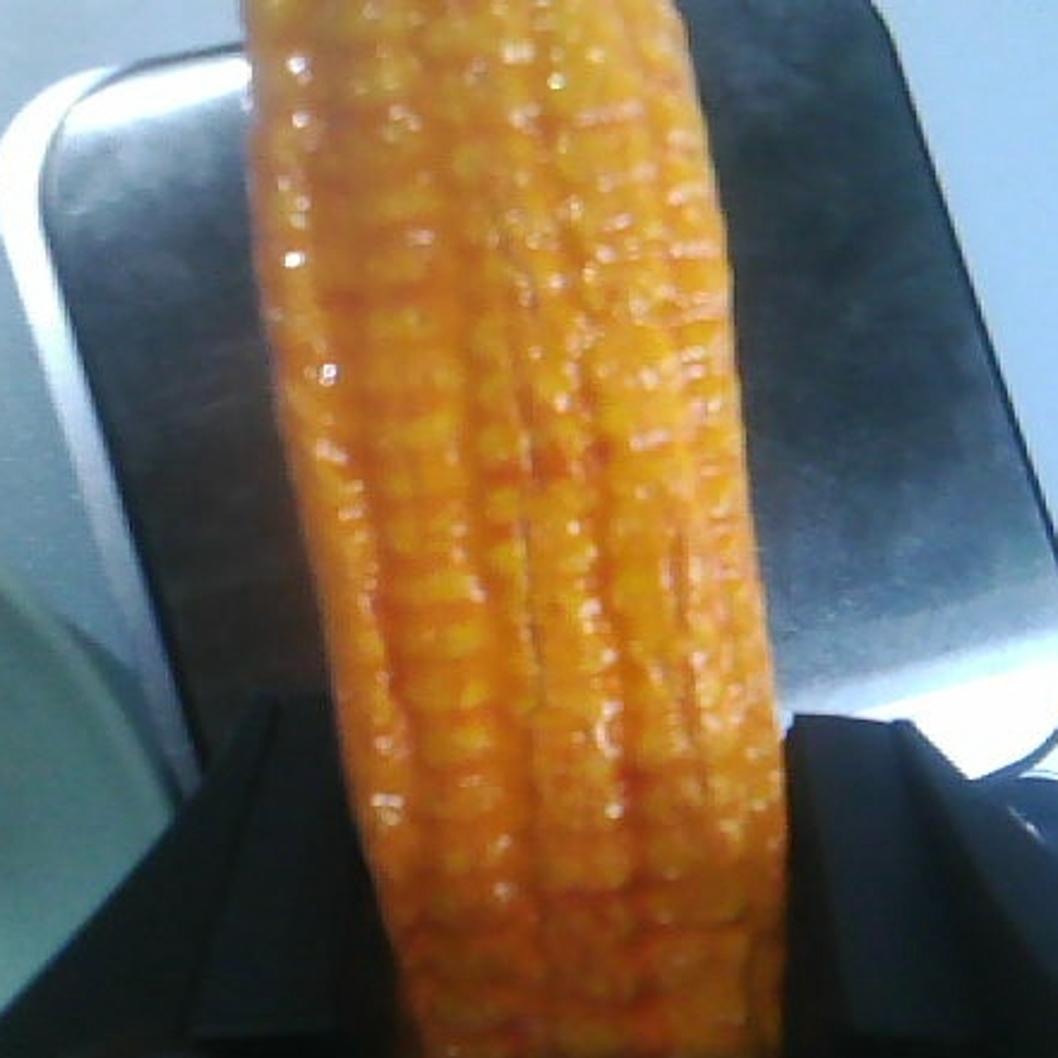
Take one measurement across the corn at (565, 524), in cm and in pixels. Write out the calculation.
True size ≈ 3.5 cm
Edges: (311, 552), (747, 505)
Size in the image = sqrt((747 - 311)^2 + (552 - 505)^2) = 439 px
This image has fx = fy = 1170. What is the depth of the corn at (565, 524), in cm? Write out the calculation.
Distance from the camera = focal length * true size / size in the image = 1170 * 3.5 / 439 = 9.3 cm
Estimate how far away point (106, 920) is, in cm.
8.2
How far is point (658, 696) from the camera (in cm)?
9.2
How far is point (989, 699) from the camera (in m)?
0.189
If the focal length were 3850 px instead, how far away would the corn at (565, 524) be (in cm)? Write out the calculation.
Distance from the camera = focal length * true size / size in the image = 3850 * 3.5 / 439 = 30.7 cm
